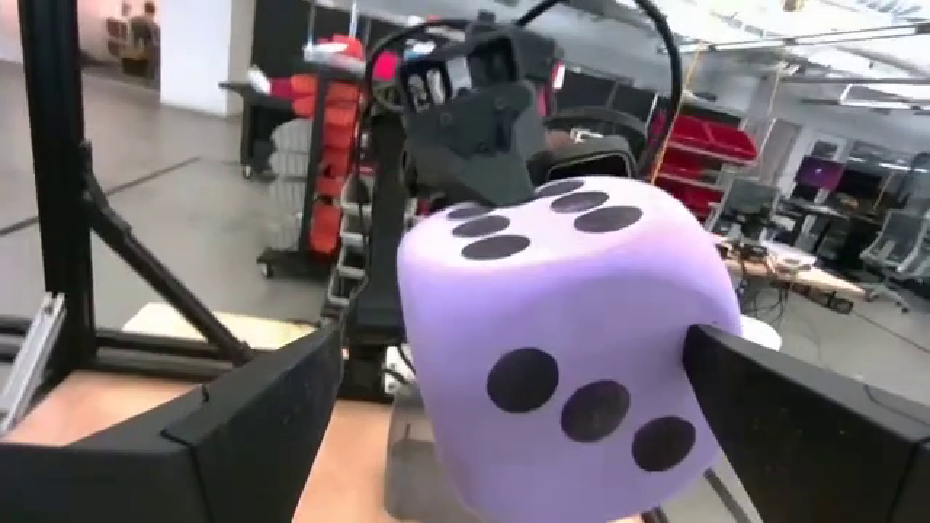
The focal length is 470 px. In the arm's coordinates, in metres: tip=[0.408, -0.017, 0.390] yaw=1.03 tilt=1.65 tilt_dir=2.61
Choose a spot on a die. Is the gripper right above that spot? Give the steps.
Die: pixel (560, 285)
Spot straight below the gripper: (512, 344)
Gap right in the image ≈ 0.007 m
Gap up in the image ≈ -0.002 m
Image right, in the arm's axes = (cos(yaw), sin(yaw)) = (cos(1.03), sin(1.03)) = (0.515, 0.857)
Image up, in the arm's axes = (-sin(yaw), cos(yaw)) = (-0.857, 0.515)
Move = gap right × image right + gap up × image up = 0.007 × (0.515, 0.857) + (-0.002) × (-0.857, 0.515) = (0.005, 0.005) m
Target = tip + move = (0.408, -0.017) + (0.005, 0.005) = (0.413, -0.012) m
Distance to move = √(0.005² + 0.005²) = 0.007 m
Lined up (within 0.02 m)? 0.007 < 0.02, so yes
